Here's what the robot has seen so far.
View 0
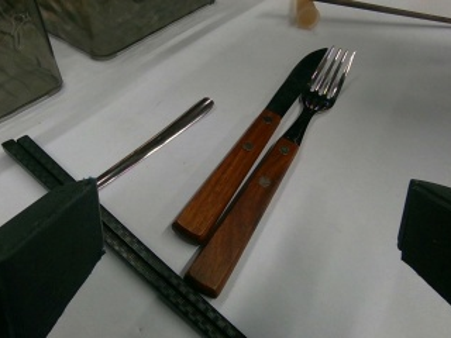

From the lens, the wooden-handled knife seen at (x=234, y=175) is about 0.158 m away.
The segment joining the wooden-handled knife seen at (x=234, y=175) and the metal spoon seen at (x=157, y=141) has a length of 0.051 m.
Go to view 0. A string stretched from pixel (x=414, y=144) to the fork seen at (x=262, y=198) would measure 0.127 m.
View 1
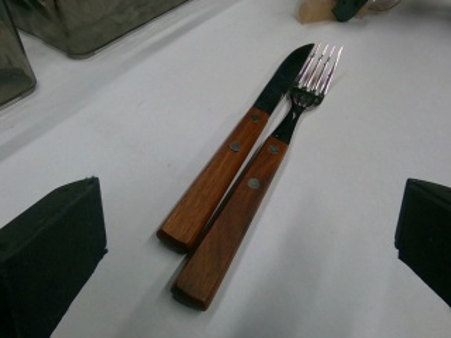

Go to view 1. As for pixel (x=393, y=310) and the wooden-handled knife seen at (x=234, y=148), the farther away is the wooden-handled knife seen at (x=234, y=148).
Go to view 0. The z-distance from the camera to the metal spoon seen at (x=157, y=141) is 0.176 m.
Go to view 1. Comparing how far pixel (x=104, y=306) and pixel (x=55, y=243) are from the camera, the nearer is pixel (x=55, y=243).
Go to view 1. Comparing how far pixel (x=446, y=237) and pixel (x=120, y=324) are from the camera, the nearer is pixel (x=446, y=237).
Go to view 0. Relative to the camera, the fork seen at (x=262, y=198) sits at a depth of 0.151 m.
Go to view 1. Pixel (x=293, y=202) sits 0.158 m from the camera.
